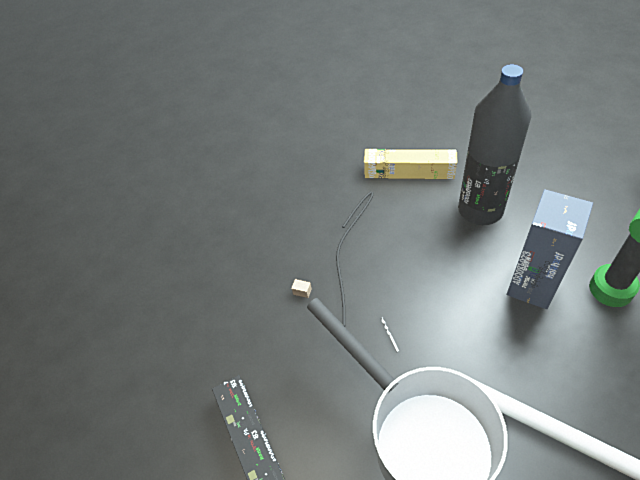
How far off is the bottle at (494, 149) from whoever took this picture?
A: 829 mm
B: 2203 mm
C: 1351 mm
A
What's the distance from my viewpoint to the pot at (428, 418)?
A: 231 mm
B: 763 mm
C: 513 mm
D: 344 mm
B
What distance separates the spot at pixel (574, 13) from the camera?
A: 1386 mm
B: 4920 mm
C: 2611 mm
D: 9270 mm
A
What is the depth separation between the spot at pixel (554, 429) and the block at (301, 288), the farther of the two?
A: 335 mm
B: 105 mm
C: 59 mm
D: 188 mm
D
